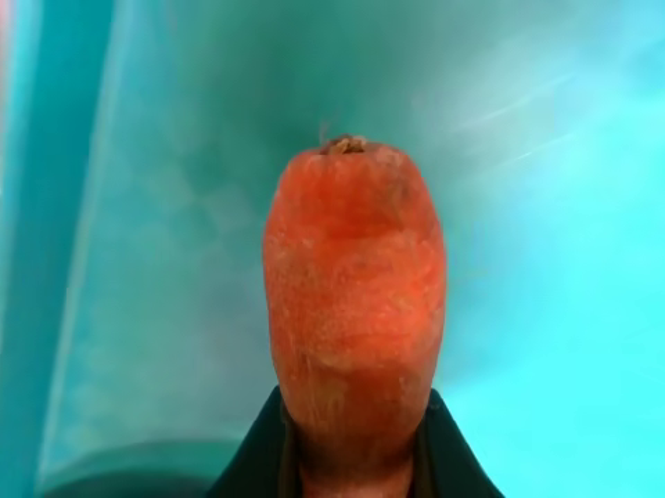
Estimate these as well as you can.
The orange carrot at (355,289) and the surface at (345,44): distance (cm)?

8.0 centimeters

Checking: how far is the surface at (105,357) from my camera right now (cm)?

15.6 centimeters

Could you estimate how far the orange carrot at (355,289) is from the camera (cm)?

6.6 centimeters

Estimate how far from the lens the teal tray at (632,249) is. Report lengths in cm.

13.2 centimeters

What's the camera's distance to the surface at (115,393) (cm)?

16.0 centimeters

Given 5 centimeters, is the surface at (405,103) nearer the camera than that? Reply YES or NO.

NO

